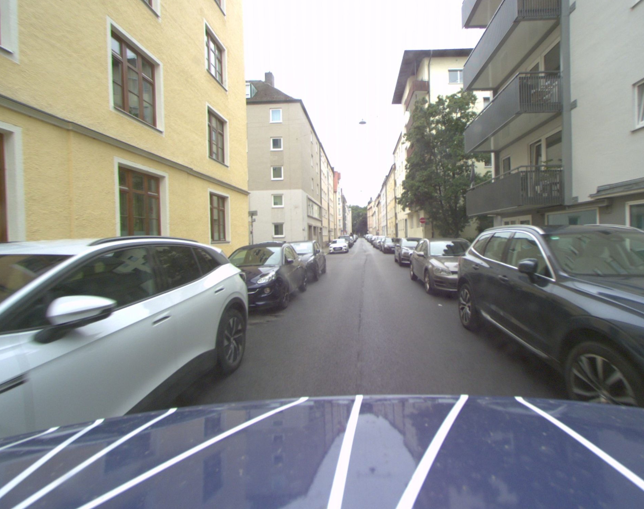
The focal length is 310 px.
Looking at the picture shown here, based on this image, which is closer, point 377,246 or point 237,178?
point 237,178

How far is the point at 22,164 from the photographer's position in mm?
6015

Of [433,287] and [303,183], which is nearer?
[433,287]

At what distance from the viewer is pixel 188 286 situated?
11.4 feet

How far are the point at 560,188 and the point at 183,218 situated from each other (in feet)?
38.0

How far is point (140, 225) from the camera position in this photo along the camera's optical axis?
355 inches

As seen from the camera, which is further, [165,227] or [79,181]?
[165,227]

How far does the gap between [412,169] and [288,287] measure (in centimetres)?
2118

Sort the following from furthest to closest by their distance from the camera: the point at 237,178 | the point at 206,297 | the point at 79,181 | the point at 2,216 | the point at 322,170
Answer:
the point at 322,170
the point at 237,178
the point at 79,181
the point at 2,216
the point at 206,297

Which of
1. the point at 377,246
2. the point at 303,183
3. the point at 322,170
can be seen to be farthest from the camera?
the point at 322,170

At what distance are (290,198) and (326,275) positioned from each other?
17.8m

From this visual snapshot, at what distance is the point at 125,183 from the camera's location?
8.44 meters

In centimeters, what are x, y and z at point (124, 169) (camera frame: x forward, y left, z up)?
(816, 474, 209)

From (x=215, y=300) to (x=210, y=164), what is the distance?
10.2 meters

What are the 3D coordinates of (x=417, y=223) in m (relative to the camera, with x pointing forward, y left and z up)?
(33.09, -10.71, 3.46)

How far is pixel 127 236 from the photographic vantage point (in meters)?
8.52

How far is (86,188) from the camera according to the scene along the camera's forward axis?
7.19m

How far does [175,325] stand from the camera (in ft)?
9.29

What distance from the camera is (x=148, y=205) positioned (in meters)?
9.68

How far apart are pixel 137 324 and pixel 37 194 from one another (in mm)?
5535

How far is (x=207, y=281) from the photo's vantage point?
3.77m

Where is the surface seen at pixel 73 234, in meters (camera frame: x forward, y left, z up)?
(6.92, 4.91, 0.42)

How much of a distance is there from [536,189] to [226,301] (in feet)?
37.5
